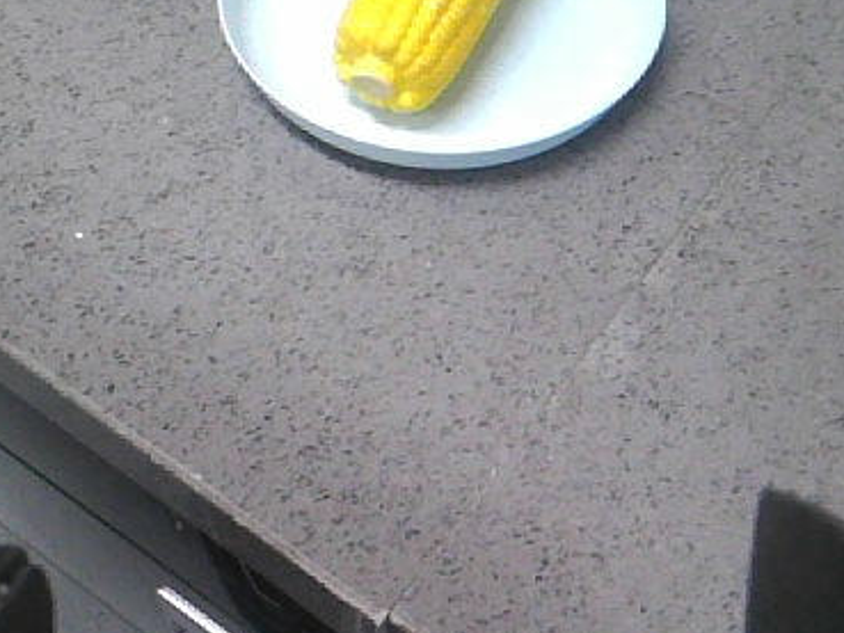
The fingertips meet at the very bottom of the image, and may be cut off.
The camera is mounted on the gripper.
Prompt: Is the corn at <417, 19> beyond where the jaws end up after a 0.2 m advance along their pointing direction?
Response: Yes.

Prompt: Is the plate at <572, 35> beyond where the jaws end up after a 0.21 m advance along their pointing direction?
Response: Yes.

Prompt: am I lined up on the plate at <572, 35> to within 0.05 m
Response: No.

